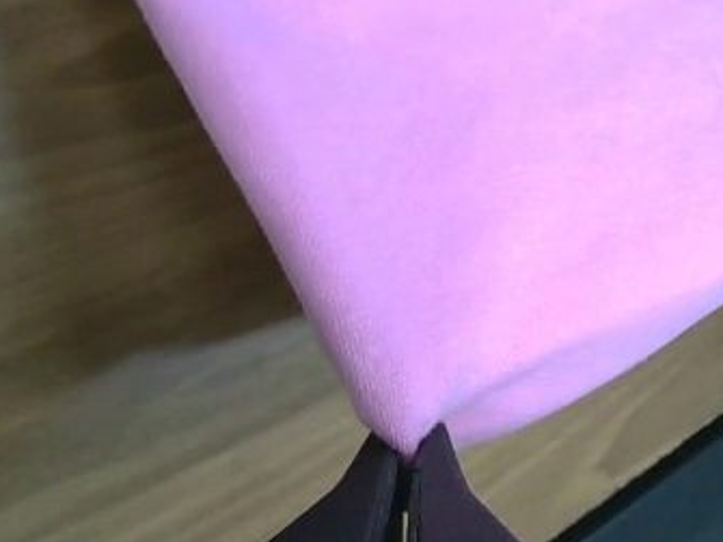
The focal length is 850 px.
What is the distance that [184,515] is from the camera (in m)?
0.199

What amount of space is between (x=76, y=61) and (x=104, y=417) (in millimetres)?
72

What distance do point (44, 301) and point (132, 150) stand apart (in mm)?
35

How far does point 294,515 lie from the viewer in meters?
0.217

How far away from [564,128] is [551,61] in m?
0.018

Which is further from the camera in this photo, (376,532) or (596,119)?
(596,119)

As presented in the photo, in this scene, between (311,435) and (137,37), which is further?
(311,435)

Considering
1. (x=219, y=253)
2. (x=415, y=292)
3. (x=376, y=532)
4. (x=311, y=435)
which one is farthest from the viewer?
(x=311, y=435)

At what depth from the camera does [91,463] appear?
0.605 ft

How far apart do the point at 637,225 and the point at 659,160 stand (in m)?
0.023

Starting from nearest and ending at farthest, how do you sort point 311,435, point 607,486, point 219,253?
point 219,253 → point 311,435 → point 607,486

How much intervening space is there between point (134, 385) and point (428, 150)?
0.081 meters

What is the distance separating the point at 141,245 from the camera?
18.2 cm

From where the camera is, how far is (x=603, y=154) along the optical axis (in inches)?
7.97

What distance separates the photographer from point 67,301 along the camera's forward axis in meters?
0.175

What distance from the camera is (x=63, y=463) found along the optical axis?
0.181m

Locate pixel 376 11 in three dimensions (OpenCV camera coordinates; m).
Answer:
(0.004, -0.055, 0.184)

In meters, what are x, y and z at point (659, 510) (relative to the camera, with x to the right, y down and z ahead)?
(0.117, 0.094, 0.316)

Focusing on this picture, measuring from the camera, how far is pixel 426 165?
17.8 centimetres

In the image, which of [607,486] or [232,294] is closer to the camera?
[232,294]

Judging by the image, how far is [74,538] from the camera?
185 millimetres

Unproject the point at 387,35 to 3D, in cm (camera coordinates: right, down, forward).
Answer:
(0.6, -5.0, 18.4)
